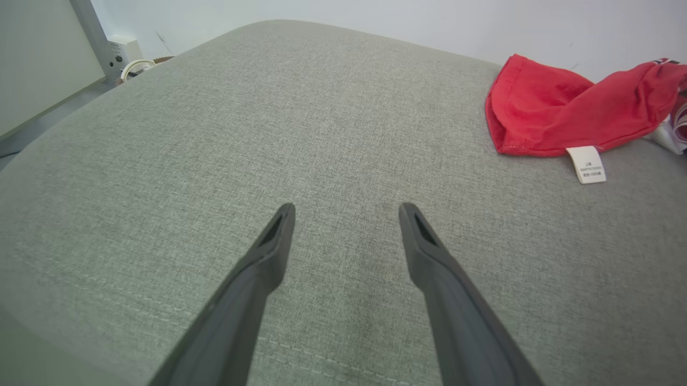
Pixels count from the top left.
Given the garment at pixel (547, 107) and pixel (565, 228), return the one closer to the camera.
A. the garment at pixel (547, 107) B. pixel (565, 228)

B

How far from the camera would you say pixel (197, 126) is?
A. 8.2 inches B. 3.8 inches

A

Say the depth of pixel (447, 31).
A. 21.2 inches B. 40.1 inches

A

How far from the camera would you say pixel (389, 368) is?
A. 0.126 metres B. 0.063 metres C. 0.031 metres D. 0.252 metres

A

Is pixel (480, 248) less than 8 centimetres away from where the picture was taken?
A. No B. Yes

A

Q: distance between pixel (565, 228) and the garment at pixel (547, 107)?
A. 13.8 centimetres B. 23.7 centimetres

A

